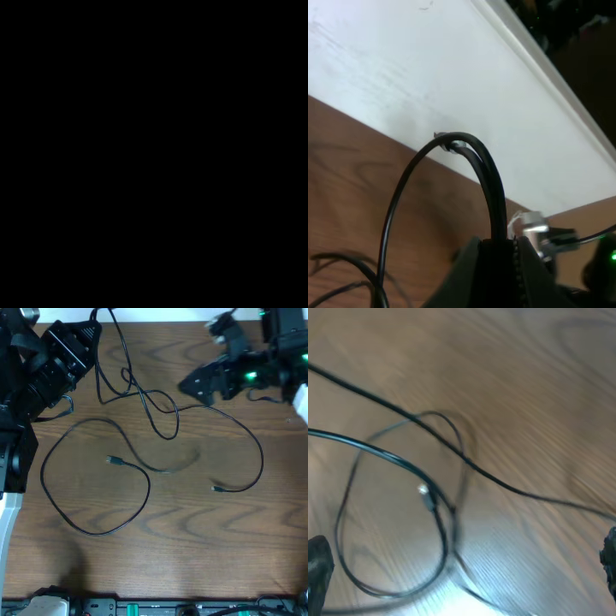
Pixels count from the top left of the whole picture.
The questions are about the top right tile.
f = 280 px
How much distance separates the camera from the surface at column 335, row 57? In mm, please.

486 mm from the camera.

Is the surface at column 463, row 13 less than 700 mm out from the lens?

Yes

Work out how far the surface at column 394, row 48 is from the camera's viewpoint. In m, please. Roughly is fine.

The surface at column 394, row 48 sits about 0.47 m away.

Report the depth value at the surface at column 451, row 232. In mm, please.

Roughly 697 mm.

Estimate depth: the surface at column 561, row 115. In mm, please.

599 mm or so.

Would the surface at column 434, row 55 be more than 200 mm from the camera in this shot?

Yes

